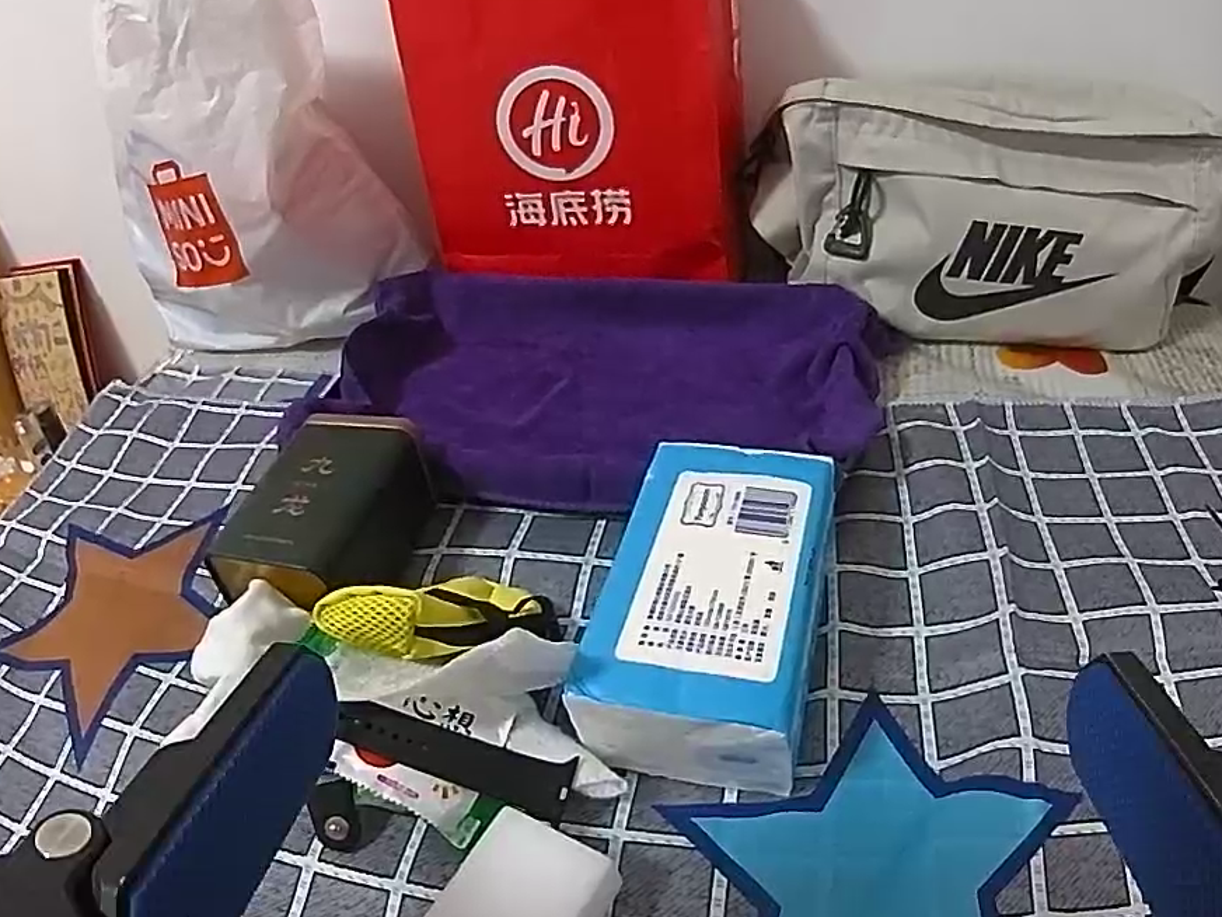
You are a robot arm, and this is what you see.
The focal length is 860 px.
The real-world width of the tissue pack near [688, 676] is close to 3.6 inches.
The straight-line distance between the white Miniso plastic bag near [268, 233] and the tissue pack near [688, 676] is 17.7 inches.
Of the tissue pack near [688, 676] and the grey Nike pouch, the more remote from the camera is the grey Nike pouch.
